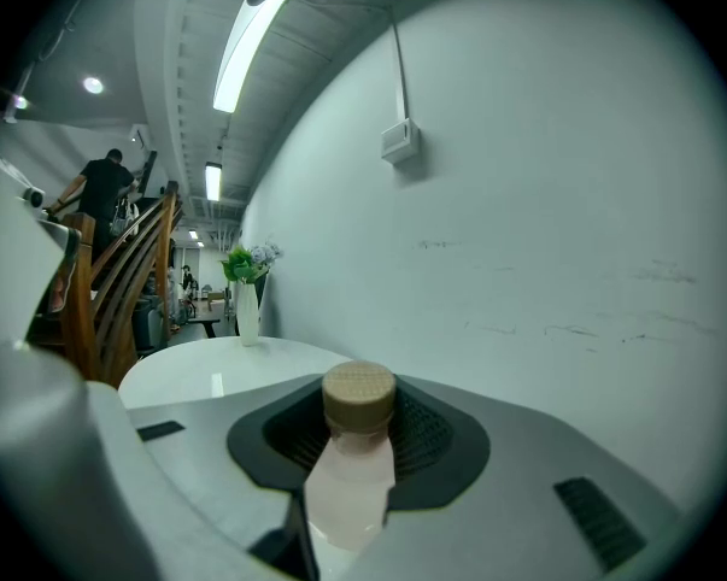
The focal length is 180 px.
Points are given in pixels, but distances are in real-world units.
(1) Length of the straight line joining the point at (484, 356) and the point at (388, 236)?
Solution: A straight line from the point at (484, 356) to the point at (388, 236) would be 33.3 cm long.
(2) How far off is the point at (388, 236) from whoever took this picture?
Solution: In this image, the depth of the point at (388, 236) is roughly 43.8 cm.
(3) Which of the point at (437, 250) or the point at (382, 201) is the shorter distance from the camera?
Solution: Of the point at (437, 250) and the point at (382, 201), the one in front from the camera's view is the point at (437, 250).
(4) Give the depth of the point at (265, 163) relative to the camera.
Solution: The range from the camera to the point at (265, 163) is 190.5 cm.
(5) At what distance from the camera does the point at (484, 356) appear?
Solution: The distance from the camera to the point at (484, 356) comes out to 27.6 cm.
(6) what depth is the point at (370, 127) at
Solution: The point at (370, 127) sits 47.6 cm from the camera.
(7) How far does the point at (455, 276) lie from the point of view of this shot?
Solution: The depth of the point at (455, 276) is 31.9 cm.
